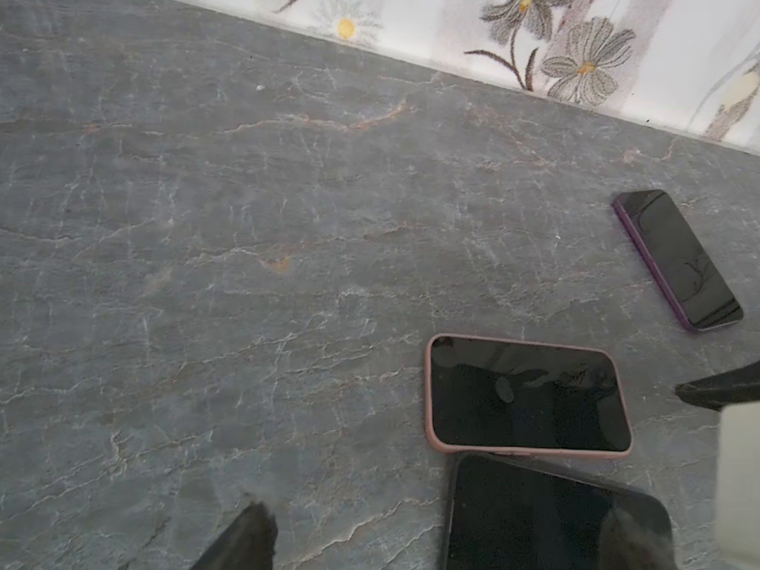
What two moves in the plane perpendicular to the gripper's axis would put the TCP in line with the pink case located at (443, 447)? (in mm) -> Right by 6 millimeters and down by 136 millimeters
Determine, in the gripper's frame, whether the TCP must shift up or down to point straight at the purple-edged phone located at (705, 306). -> Down
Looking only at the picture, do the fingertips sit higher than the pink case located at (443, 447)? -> No
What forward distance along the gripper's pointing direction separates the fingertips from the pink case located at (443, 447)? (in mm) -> 149 millimeters
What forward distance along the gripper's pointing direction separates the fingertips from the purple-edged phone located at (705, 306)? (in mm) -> 294 millimeters
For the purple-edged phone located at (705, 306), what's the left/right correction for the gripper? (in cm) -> Right by 24.7 centimeters
